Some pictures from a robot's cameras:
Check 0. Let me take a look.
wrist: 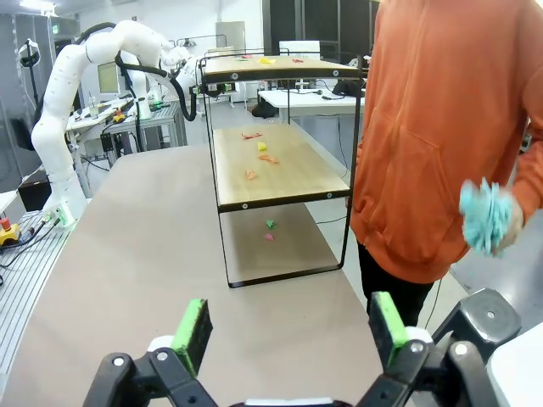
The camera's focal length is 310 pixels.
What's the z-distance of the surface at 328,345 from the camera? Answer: 40.1 cm
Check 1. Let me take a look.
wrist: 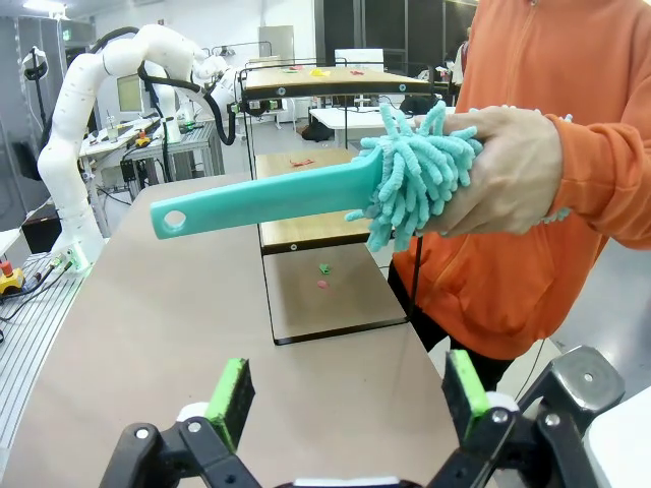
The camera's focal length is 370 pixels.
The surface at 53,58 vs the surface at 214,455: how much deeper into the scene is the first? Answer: 287.0 cm
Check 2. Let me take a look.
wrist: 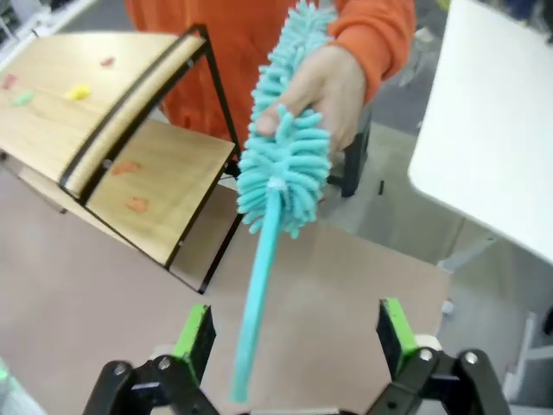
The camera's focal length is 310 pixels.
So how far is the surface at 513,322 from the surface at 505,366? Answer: 23.2 cm
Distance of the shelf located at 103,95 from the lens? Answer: 25.0 cm
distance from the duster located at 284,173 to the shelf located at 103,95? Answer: 19.3 cm
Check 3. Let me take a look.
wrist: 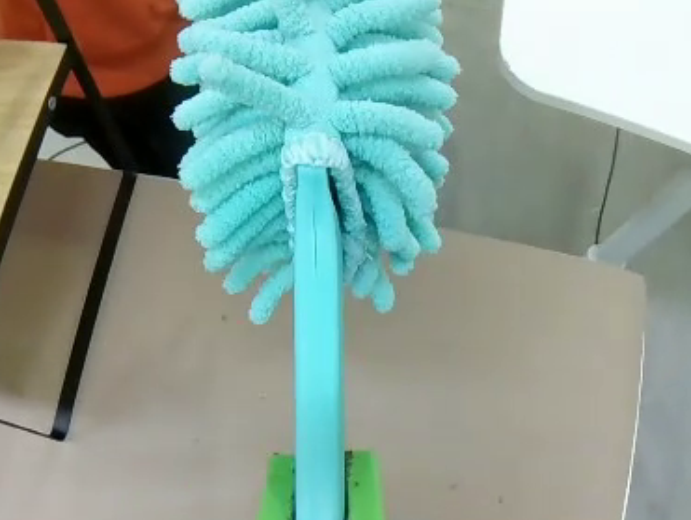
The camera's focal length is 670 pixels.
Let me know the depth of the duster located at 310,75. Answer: 13.3 cm
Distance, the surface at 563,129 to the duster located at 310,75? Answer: 154.7 cm
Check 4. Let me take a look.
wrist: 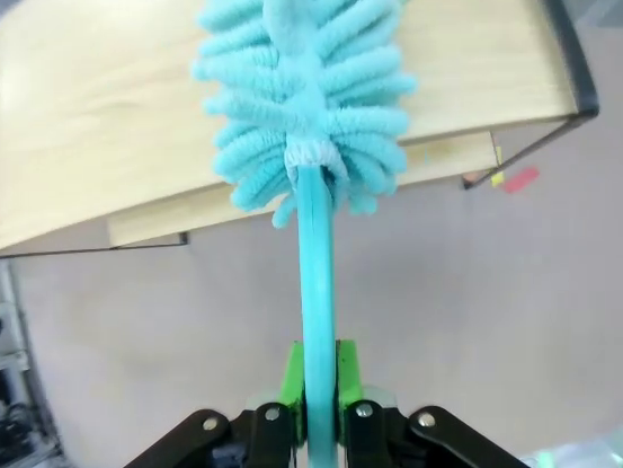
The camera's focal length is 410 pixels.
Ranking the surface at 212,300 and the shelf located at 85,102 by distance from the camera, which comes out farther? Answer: the surface at 212,300
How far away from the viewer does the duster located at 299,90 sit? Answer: 11.8 cm
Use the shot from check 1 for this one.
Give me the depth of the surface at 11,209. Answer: 294.2 cm
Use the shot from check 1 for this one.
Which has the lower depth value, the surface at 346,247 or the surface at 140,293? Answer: the surface at 140,293
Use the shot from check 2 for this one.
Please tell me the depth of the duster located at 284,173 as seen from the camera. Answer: 21.8 cm
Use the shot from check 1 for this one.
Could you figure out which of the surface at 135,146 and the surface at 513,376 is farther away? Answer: the surface at 135,146
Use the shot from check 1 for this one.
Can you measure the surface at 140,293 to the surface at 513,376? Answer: 142.4 cm
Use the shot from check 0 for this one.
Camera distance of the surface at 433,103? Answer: 48.1 cm
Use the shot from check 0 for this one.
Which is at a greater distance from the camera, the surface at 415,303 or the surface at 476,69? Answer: the surface at 415,303
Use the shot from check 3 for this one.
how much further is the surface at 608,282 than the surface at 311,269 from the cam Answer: 35.2 cm
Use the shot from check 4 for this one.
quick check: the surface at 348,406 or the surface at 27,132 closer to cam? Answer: the surface at 348,406
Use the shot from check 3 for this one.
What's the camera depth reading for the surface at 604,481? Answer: 43.1 cm
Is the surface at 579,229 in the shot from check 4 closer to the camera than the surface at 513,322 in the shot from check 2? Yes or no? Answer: yes
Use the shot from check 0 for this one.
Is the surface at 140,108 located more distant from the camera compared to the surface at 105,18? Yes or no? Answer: no
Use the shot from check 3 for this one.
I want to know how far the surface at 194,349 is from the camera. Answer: 44.4 cm
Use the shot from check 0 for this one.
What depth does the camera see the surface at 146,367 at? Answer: 9.2 cm
